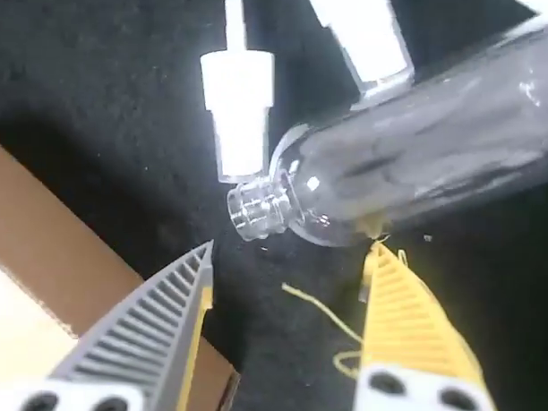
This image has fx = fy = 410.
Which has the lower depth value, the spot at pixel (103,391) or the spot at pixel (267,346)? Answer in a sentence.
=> Of the spot at pixel (103,391) and the spot at pixel (267,346), nearest the camera position is the spot at pixel (103,391).
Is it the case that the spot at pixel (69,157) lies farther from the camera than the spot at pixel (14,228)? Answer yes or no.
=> yes
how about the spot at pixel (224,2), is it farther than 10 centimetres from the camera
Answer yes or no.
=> yes
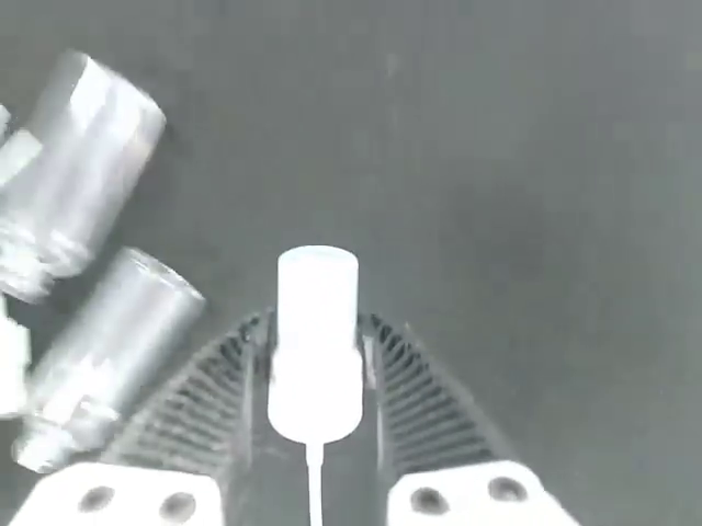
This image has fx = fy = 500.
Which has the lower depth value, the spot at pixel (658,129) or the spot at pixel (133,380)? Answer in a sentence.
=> Of the spot at pixel (658,129) and the spot at pixel (133,380), nearest the camera position is the spot at pixel (133,380).
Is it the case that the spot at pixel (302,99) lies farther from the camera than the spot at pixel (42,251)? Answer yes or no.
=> yes
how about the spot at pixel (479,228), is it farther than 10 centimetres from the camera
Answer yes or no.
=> yes
